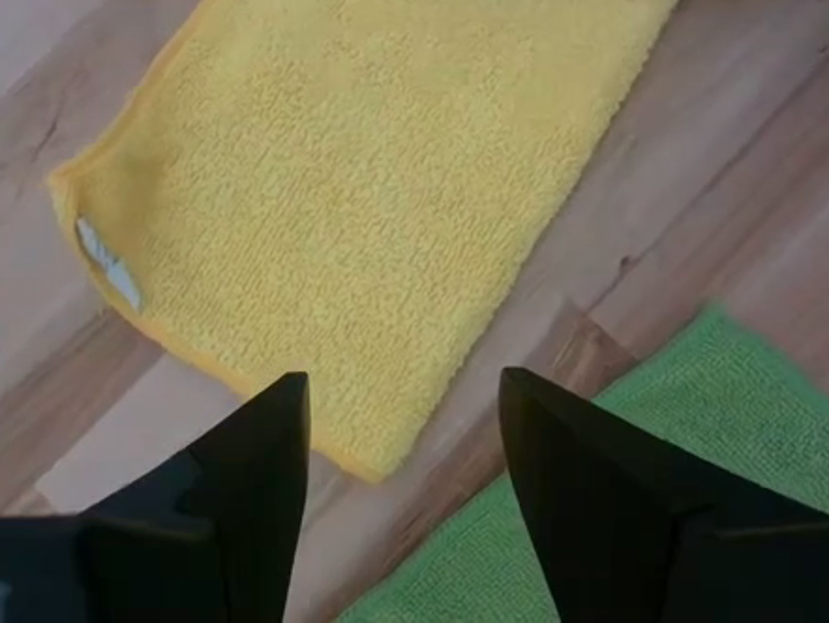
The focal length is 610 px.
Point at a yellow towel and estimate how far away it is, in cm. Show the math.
Location: (316, 190)
Edges: (199, 6), (545, 223)
Size in the image = sqrt((545 - 199)**2 + (223 - 6)**2) = 408 px
Actual size ~ 16.1 cm
Distance from the camera = focal length * actual size / size in the image = 610 * 16.1 / 408 = 24.1 cm
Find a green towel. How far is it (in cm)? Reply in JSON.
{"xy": [721, 396], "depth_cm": 19.7}
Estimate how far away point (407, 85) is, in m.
0.228
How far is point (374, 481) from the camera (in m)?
0.208
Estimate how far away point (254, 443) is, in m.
0.076
